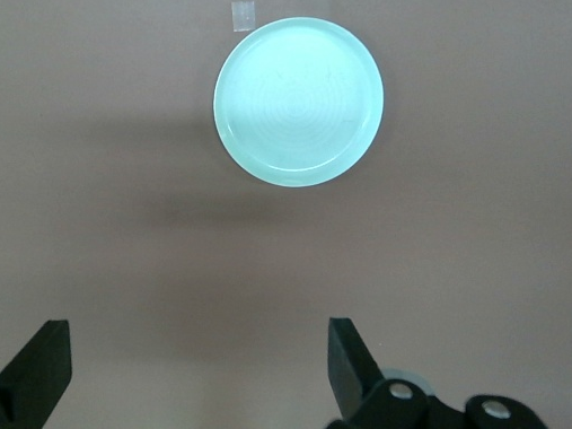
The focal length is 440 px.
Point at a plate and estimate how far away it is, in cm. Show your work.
Location: (299, 90)
Edge pixels: (237, 163), (359, 40)
Span in pixels = sqrt((359 - 237)^2 + (163 - 40)^2) = 173 px
True span: about 18.7 cm
Depth = focal length * true span / span in pixels = 440 * 18.7 / 173 = 47.6 cm
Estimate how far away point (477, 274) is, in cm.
54.2
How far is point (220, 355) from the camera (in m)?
0.572
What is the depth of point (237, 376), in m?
0.581
